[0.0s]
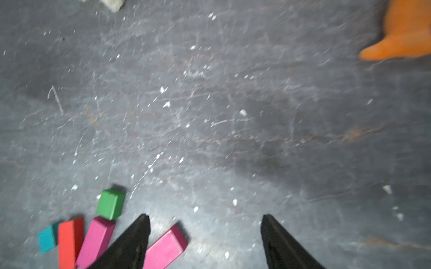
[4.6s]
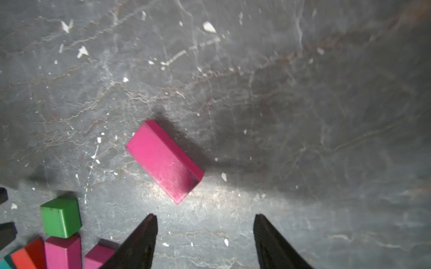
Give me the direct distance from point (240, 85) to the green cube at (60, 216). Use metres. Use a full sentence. Measured in 3D, the distance from point (240, 85) to the green cube at (60, 216) is 0.201 m.
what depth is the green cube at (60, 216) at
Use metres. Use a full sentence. The camera sees the green cube at (60, 216) at a depth of 0.146 m.
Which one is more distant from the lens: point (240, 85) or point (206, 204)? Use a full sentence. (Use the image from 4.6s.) Depth comparison of point (240, 85) and point (206, 204): the farther is point (206, 204).
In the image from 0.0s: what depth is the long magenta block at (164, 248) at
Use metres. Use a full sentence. The image puts the long magenta block at (164, 248) at a depth of 0.181 m.
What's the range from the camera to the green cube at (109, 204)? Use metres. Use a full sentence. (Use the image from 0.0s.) The green cube at (109, 204) appears at a camera distance of 0.206 m.
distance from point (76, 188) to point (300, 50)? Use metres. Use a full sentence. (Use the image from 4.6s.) The Euclidean distance from point (76, 188) to point (300, 50) measures 0.228 m.
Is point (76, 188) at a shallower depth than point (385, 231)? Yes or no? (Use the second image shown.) No.
